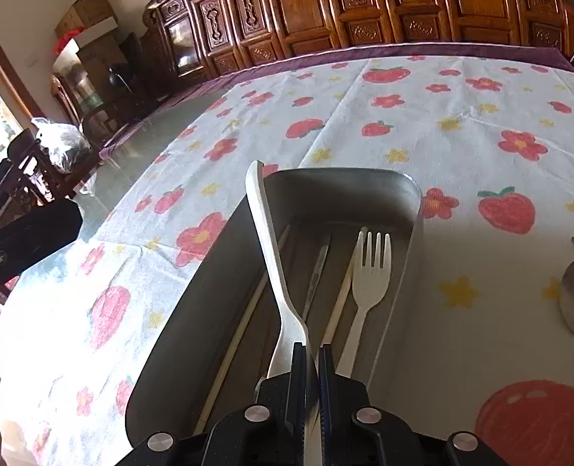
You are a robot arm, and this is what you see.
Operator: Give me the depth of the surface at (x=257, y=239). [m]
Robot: Close to 0.234 m.
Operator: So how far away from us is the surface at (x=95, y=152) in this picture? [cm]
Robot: Roughly 147.4 cm from the viewpoint.
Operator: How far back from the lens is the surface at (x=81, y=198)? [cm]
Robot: 63.5 cm, roughly.
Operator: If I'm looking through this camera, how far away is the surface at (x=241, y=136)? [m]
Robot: Maybe 0.447 m.
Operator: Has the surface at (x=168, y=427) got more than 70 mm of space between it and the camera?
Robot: Yes
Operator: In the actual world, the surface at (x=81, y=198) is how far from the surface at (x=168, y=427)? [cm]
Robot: It's about 67.8 cm.
